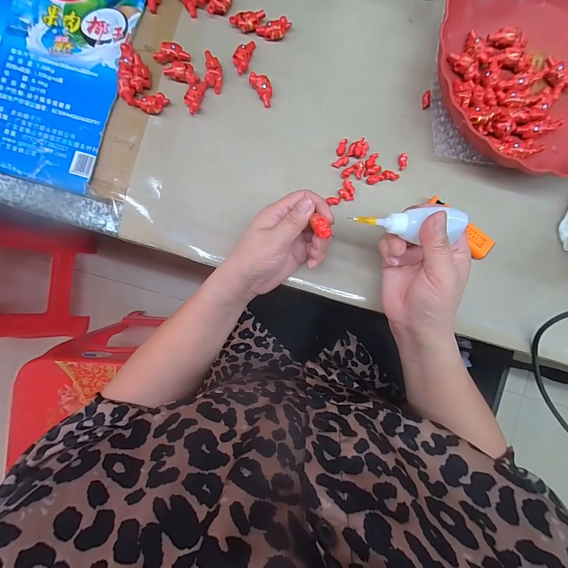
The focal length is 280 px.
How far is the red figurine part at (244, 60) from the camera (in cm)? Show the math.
Edges: (251, 41), (240, 75)
True span ≈ 4.0 cm
Span in the image = √((251 − 240)² + (75 − 41)²) = 36 px
Distance from the camera = focal length × true span ÷ span in the image = 280 × 4.0 ÷ 36 = 31.1 cm
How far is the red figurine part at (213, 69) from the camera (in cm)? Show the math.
Edges: (206, 50), (218, 94)
True span ≈ 5.1 cm
Span in the image = √((218 − 206)² + (94 − 50)²) = 46 px
Distance from the camera = focal length × true span ÷ span in the image = 280 × 5.1 ÷ 46 = 31.0 cm
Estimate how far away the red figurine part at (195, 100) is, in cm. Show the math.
Edges: (201, 81), (190, 114)
True span ≈ 3.9 cm
Span in the image = √((201 − 190)² + (114 − 81)²) = 35 px
Distance from the camera = focal length × true span ÷ span in the image = 280 × 3.9 ÷ 35 = 31.2 cm
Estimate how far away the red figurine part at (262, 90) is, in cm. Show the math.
Edges: (249, 73), (270, 105)
True span ≈ 4.2 cm
Span in the image = √((270 − 249)² + (105 − 73)²) = 38 px
Distance from the camera = focal length × true span ÷ span in the image = 280 × 4.2 ÷ 38 = 30.9 cm
